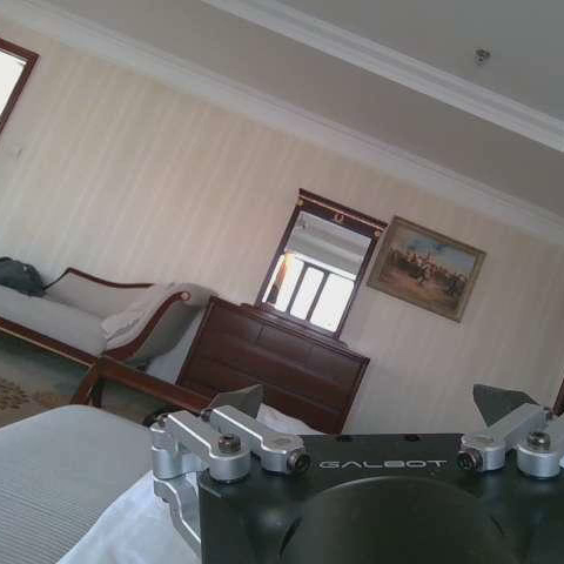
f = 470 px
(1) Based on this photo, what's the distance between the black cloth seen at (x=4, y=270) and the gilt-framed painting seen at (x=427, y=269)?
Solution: I'd say 308.0 centimeters.
